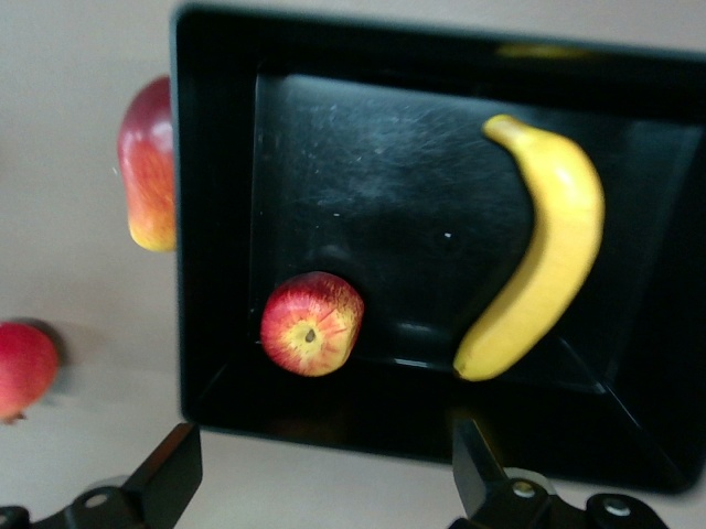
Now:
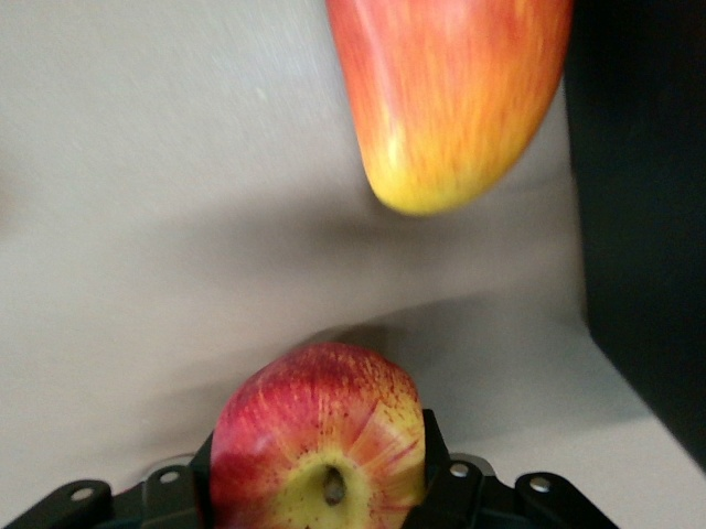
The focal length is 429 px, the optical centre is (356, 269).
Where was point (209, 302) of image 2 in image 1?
[68, 248]
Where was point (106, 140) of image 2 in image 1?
[40, 162]
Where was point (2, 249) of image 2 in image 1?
out of view
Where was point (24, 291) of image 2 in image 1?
out of view
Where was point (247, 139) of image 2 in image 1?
[103, 185]
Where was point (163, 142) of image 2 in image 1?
[65, 173]
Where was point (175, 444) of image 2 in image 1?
[33, 310]
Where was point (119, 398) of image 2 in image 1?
[12, 277]
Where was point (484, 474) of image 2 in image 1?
on the gripper
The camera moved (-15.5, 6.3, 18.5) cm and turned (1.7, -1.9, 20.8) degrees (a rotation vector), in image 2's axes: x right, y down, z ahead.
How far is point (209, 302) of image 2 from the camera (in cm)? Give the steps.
Match in image 1: (68, 248)
Lens distortion: small
Corrected for the turn = (68, 248) rotated by (-1.7, 1.9, -20.8) degrees = (101, 360)
Shift in x = 101 - 209 = -108 px
Pixels from centre = 101 - 356 = -255 px
Depth = (focal length · move right - pixels from centre · move ahead) / shift = (429 · (-15.5) - (-255) · 18.5) / (-108) = (-6649.5 - (-4717.5)) / (-108) = -1932 / (-108) = 17.9 cm
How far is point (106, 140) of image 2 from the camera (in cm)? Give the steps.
Match in image 1: (40, 162)
Lens distortion: small
Corrected for the turn = (40, 162) rotated by (-1.7, 1.9, -20.8) degrees = (48, 291)
Shift in y = 291 - 140 = 151 px
Pixels from centre = 291 - 269 = 22 px
Depth = (focal length · move down - pixels from centre · move ahead) / shift = (429 · 6.3 - 22 · 18.5) / 151 = (2702.7 - 407) / 151 = 2295.7 / 151 = 15.2 cm
